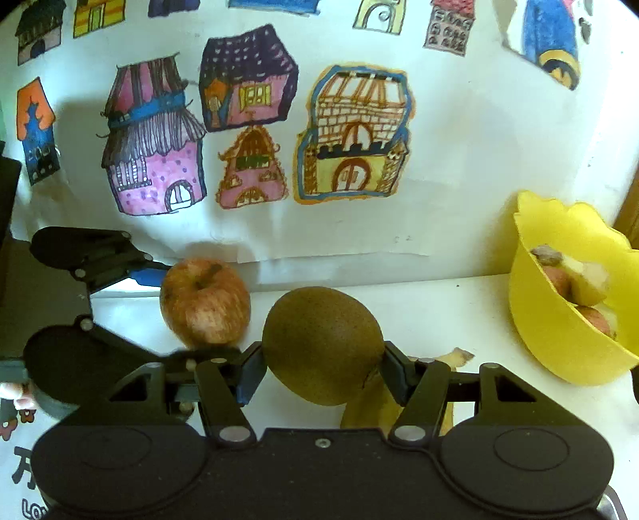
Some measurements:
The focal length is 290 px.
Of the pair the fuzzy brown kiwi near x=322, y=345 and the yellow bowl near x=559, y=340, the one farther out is the yellow bowl.
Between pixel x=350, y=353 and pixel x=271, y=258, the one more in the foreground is pixel x=350, y=353.
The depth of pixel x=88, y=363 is 102 mm.
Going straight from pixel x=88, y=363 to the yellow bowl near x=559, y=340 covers 297 mm.
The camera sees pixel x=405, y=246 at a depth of 267 mm.
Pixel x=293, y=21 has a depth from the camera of 130 mm.
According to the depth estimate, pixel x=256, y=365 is 116 mm from the camera.
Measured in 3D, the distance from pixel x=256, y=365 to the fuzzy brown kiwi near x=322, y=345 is 29 mm.
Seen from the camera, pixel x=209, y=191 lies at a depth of 188 mm.
